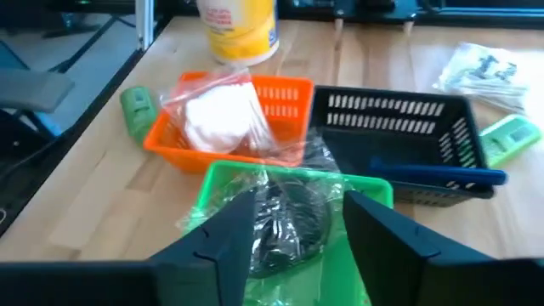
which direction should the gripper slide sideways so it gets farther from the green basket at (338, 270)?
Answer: left
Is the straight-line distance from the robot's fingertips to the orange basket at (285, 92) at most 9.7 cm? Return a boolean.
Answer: false
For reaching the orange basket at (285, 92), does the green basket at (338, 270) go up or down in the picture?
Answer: up
